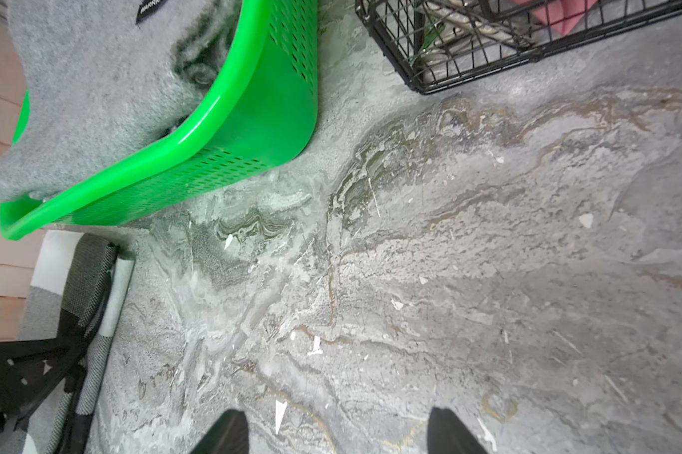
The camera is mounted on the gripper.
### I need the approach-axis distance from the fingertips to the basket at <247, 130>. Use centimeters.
14.1 centimeters along the approach axis.

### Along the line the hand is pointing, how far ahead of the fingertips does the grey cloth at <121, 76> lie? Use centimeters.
The grey cloth at <121, 76>: 17.8 centimeters.

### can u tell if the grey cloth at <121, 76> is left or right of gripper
Looks like left.

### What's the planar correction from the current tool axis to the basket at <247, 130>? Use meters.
Go 0.059 meters to the left and 0.052 meters up.

